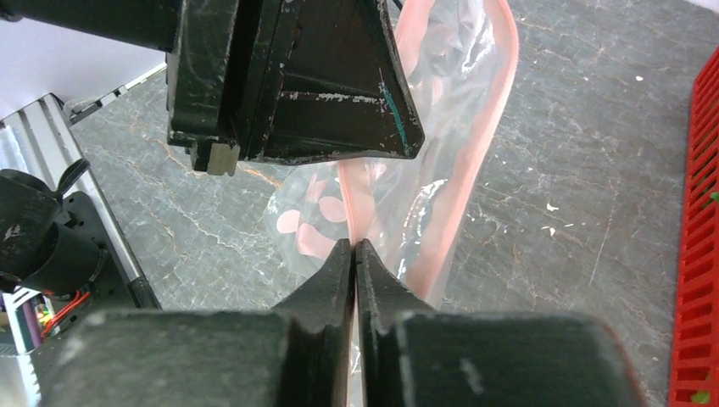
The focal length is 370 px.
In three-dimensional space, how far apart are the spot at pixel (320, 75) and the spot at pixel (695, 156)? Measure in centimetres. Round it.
38 cm
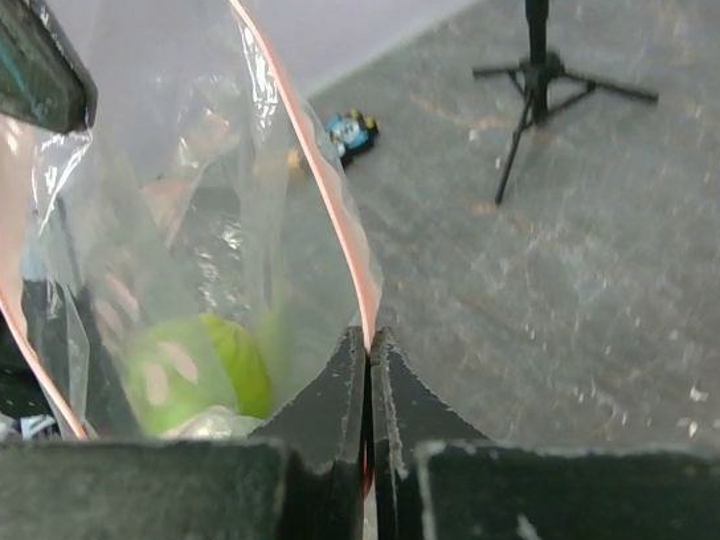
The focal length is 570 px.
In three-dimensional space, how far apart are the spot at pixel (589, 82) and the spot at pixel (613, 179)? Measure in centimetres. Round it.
10 cm
